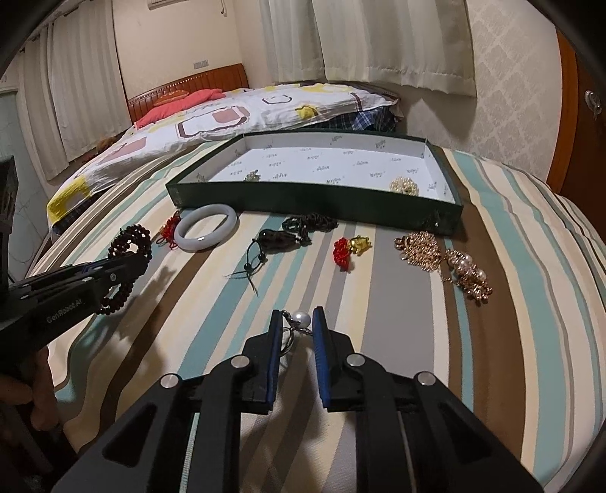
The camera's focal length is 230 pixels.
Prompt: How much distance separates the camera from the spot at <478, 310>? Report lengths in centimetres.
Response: 12.5 centimetres

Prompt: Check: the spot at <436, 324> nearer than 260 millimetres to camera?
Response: yes

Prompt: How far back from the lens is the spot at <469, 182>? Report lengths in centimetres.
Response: 25.0 centimetres

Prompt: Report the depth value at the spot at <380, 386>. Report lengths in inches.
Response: 2.4 inches

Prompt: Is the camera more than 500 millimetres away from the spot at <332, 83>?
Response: yes

